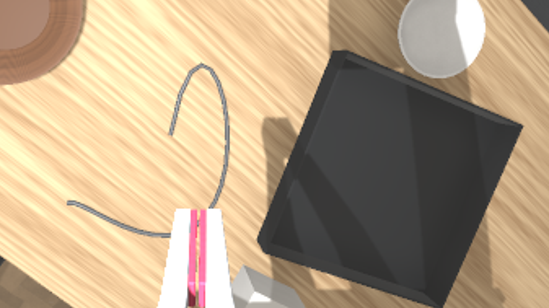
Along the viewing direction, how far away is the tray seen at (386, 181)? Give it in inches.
20.1 inches
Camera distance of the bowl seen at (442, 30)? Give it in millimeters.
487 millimeters
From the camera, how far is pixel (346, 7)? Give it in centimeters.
45.3 centimeters
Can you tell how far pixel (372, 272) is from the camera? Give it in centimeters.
53.1 centimeters
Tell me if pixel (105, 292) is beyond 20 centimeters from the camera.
yes
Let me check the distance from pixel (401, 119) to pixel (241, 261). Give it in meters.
0.246 meters
